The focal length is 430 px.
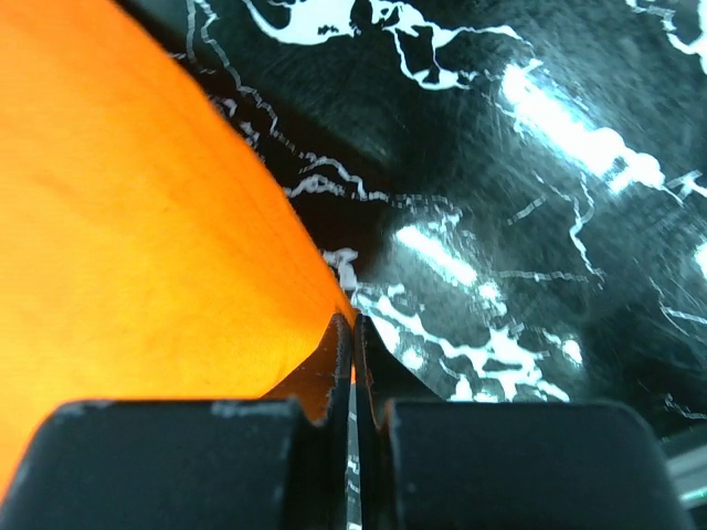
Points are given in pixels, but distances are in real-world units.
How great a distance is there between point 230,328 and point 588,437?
18.1 centimetres

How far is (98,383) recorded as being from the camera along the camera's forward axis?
23.2 cm

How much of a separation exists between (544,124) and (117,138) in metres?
0.153

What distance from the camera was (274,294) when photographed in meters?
0.182

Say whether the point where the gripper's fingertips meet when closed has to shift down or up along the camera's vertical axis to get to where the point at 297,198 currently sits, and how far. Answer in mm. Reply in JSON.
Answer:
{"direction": "up", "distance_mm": 47}

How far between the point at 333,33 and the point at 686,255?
0.475ft

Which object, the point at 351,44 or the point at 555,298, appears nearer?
the point at 351,44

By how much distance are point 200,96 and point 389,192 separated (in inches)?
2.98

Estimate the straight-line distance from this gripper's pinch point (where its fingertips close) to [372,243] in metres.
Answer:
0.040

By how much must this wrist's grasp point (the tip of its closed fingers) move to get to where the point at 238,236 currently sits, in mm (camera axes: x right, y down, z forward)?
(-46, -33, 24)

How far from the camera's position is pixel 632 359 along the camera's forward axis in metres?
0.183

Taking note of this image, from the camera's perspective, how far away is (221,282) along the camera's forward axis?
7.30 inches

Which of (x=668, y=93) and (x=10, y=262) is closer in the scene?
(x=668, y=93)

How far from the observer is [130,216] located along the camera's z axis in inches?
7.03

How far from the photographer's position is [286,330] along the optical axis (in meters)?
0.188

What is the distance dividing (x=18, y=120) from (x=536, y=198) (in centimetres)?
19.8

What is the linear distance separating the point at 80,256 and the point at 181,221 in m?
0.060

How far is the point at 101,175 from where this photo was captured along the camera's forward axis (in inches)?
6.75

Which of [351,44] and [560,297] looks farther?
[560,297]

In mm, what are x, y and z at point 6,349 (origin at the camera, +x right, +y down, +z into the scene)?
(-187, 42, 227)

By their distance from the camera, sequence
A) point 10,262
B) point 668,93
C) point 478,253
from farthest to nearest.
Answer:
1. point 10,262
2. point 478,253
3. point 668,93

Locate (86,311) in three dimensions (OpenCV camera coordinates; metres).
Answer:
(-0.133, 0.021, 0.211)

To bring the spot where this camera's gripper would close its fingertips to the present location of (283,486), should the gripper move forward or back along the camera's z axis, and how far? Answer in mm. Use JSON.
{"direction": "back", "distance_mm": 116}

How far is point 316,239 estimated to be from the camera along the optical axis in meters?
0.179

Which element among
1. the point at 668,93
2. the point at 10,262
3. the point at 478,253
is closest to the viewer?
the point at 668,93

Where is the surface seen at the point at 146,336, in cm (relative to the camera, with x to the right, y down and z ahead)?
(-10.4, 3.3, 21.2)

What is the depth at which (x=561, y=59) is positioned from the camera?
128mm
